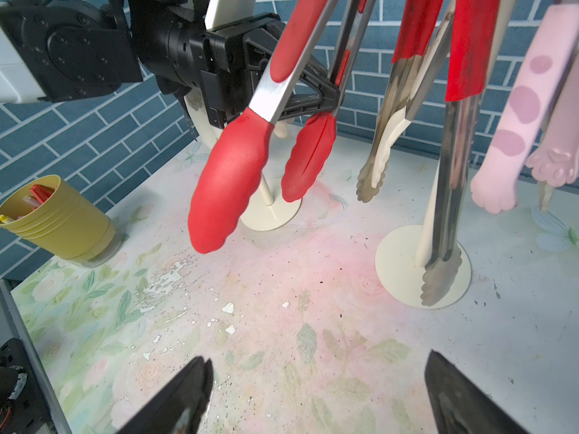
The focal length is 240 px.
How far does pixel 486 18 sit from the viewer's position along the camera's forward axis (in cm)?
11.1

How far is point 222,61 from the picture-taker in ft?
0.617

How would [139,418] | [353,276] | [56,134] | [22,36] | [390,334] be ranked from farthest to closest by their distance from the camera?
[56,134], [353,276], [390,334], [22,36], [139,418]

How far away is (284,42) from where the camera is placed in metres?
0.132

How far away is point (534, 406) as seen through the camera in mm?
248

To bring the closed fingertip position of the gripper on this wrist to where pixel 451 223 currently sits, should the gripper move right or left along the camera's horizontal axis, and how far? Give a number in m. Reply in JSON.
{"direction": "right", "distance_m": 0.115}

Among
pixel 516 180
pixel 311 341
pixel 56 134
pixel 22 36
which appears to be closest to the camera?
pixel 516 180

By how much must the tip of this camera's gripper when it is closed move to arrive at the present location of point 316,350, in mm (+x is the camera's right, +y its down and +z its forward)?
(32, 127, 253)

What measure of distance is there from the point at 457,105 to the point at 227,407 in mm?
407

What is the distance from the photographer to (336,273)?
409 millimetres

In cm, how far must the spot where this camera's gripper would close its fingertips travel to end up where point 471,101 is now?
15.4

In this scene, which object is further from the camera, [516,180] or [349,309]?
[349,309]

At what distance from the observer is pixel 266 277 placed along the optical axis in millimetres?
440

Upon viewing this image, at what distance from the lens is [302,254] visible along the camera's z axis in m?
0.449

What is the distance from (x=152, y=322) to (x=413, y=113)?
496 mm

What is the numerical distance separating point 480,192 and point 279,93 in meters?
0.142

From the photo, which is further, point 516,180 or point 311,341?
point 311,341

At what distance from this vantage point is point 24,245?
63.7 centimetres

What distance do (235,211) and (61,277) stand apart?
2.118 ft

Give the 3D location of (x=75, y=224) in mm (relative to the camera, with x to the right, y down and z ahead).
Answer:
(-412, 14, 509)

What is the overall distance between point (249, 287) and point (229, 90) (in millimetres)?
316

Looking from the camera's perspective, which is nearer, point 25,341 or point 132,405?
point 132,405

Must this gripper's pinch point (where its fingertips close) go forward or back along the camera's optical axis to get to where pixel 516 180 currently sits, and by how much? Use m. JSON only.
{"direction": "forward", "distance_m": 0.041}

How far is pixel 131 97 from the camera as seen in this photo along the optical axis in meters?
0.698

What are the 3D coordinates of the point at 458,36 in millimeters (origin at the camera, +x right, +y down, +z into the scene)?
(86, -85, 119)

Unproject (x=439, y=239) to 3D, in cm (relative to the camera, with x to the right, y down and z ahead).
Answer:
(12.2, 1.7, 18.8)

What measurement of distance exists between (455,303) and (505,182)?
261 millimetres
